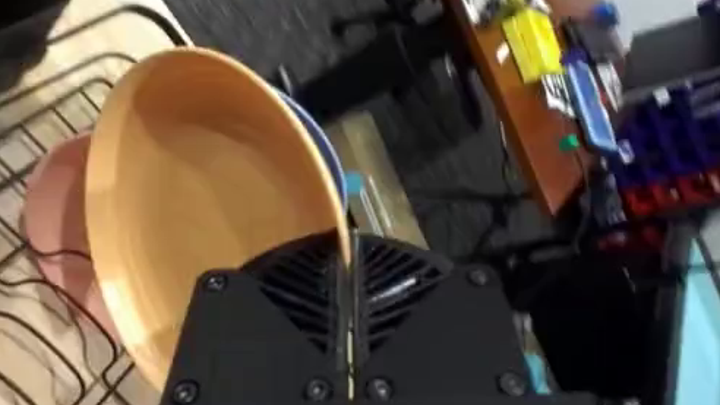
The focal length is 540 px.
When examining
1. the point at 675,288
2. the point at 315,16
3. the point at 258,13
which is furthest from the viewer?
the point at 315,16

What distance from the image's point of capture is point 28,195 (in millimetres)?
319

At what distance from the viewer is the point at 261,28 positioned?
5.688ft

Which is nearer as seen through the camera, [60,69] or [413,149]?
[60,69]

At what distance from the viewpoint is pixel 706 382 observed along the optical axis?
4.582 ft

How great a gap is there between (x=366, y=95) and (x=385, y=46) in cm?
15.4

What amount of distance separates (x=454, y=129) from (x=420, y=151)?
12.95 inches

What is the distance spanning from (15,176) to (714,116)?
221.5 centimetres

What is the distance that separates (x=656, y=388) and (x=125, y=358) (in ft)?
3.953

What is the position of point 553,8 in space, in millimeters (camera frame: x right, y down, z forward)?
(558, -562, 1560)

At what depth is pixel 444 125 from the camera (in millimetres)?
2304

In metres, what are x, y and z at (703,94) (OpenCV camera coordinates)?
(1.228, -0.389, 1.955)

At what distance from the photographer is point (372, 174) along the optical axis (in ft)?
5.451

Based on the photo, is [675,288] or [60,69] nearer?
[60,69]

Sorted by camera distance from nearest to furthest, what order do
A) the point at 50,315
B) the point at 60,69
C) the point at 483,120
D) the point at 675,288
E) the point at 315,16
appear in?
1. the point at 50,315
2. the point at 60,69
3. the point at 675,288
4. the point at 315,16
5. the point at 483,120

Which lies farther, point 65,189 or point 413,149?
point 413,149

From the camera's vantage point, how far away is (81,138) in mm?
297

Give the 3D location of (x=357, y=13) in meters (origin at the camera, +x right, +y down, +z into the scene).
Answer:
(-0.010, -0.757, 2.141)

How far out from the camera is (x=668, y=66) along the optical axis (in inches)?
59.86

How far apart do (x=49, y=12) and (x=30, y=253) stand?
6.50 inches

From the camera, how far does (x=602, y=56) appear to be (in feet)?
5.816

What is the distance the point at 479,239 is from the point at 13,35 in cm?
215.6

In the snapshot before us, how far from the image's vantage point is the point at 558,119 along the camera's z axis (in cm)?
152.4
